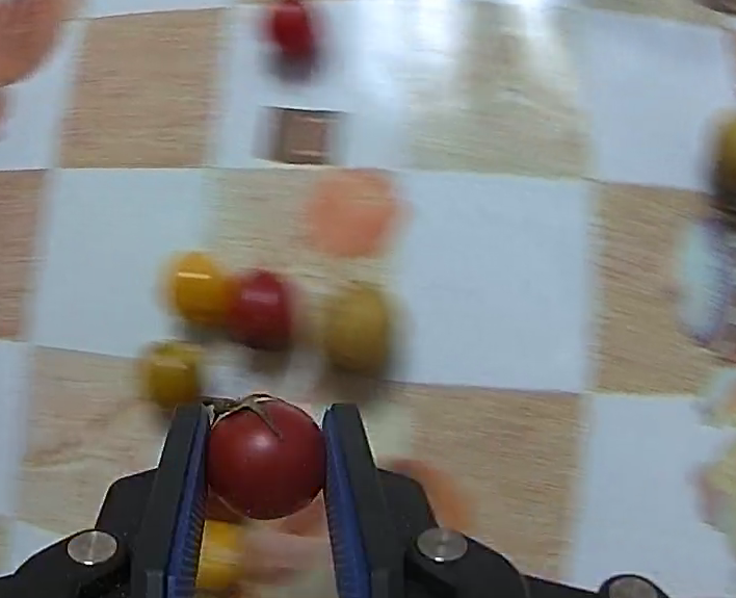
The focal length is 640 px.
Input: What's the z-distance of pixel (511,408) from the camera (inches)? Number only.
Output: 7.4
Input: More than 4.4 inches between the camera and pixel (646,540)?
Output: Yes
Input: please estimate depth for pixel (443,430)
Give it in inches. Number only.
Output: 7.5
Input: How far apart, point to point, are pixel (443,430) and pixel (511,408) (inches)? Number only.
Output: 0.9
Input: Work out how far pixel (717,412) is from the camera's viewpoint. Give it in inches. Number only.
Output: 7.2
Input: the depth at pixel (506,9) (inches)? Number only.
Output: 8.1
